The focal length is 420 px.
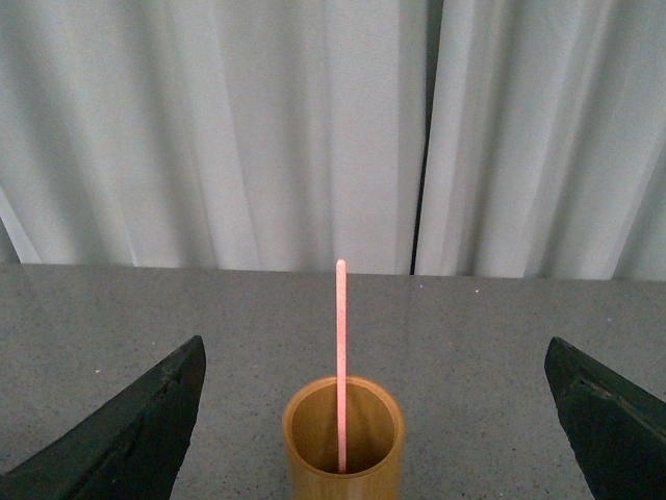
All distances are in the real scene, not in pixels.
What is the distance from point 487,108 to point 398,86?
5.40 inches

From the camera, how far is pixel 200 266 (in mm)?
722

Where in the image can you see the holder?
(346, 489)

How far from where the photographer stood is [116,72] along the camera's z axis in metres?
0.529

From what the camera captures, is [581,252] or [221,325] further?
[581,252]

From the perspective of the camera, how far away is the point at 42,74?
0.577 m

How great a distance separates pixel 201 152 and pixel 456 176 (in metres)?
0.360

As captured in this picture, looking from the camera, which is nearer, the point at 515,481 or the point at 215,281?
the point at 515,481

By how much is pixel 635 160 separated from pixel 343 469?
53.6 cm

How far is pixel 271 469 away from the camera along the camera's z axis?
1.231 ft

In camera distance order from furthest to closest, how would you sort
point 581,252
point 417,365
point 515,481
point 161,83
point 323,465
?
point 581,252 → point 161,83 → point 417,365 → point 515,481 → point 323,465

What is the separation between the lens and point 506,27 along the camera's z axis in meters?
0.501

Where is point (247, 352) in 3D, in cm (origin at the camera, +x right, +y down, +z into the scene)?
(-10.6, 11.9, 50.8)

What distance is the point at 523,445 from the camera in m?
0.393

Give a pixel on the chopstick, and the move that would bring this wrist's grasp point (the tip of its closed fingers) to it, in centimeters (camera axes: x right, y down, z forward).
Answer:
(341, 353), offset (-0.2, 4.5, 18.5)

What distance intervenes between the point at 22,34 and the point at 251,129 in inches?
13.00

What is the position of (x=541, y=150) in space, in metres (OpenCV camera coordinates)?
(0.275, -0.138, 0.543)

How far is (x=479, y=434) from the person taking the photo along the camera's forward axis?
1.324 ft

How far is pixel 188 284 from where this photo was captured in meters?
0.639
